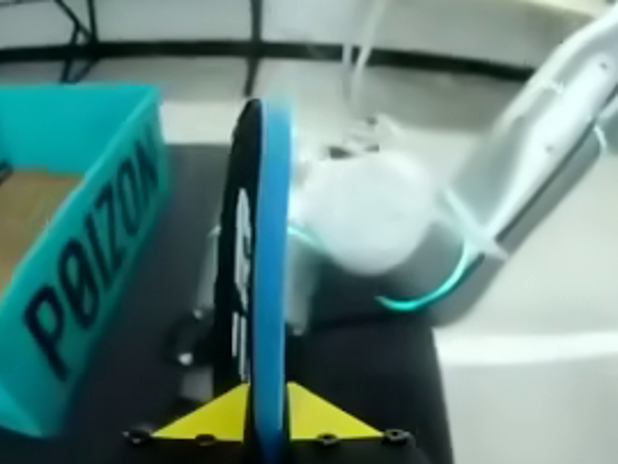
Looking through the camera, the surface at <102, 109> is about 1.9 feet away.
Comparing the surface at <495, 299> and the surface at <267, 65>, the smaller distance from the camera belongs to the surface at <495, 299>.
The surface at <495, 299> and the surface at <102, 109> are 4.7 feet apart.
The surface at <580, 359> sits 4.7 feet from the camera.
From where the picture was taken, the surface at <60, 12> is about 9.0 feet away.
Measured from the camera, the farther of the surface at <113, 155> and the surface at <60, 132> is the surface at <60, 132>.
